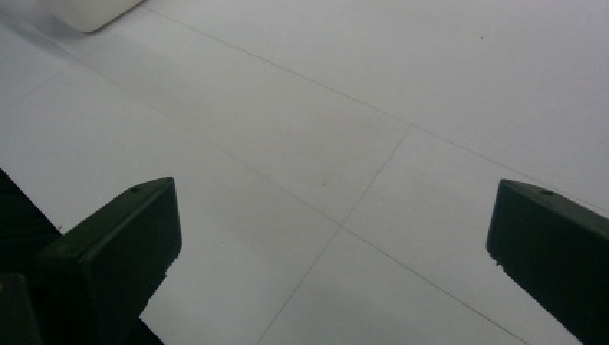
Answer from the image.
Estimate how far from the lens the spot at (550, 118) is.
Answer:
21.4 cm.
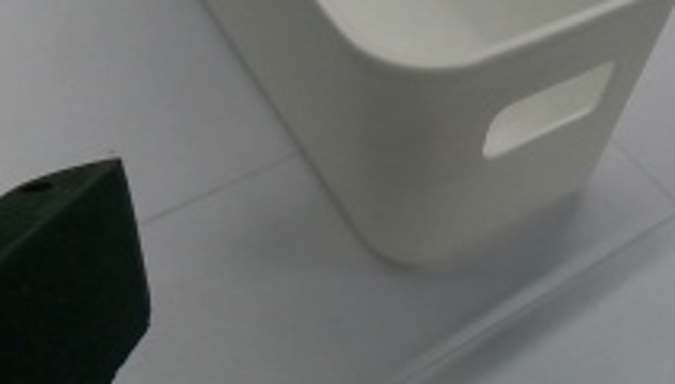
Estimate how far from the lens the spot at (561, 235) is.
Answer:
22.5 cm.
